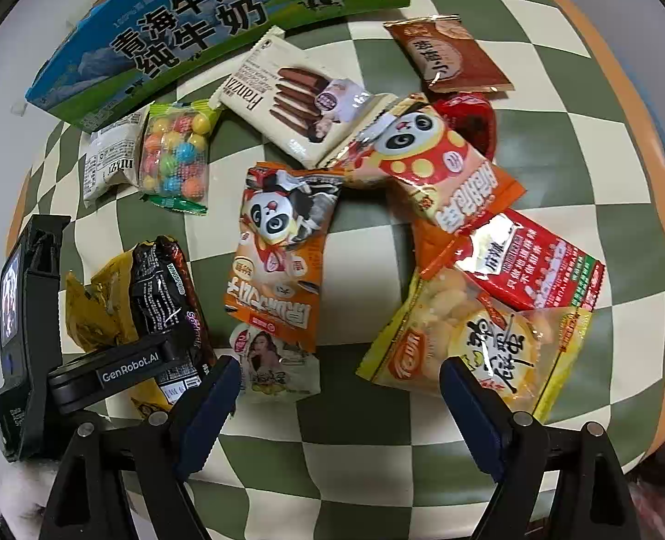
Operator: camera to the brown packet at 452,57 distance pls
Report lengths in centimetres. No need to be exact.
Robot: The camera is 13 centimetres from the brown packet at 452,57.
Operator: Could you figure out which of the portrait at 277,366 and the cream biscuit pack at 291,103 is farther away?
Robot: The portrait.
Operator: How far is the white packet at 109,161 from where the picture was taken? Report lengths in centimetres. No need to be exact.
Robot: 17 centimetres.
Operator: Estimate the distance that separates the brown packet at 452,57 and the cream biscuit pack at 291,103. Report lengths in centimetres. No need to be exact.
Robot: Somewhere around 11 centimetres.
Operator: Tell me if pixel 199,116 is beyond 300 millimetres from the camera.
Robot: No
